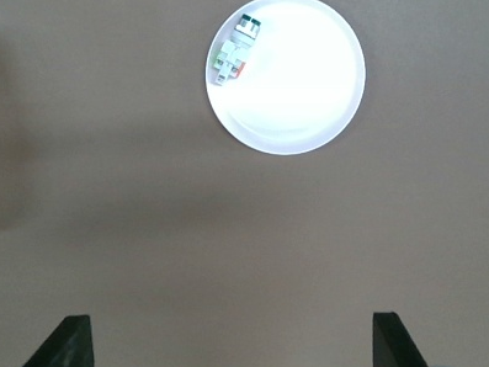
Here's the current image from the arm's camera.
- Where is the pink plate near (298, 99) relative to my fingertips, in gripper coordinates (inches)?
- It's 2 inches right, 3 inches up and 16 inches forward.
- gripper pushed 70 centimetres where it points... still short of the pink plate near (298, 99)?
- No.
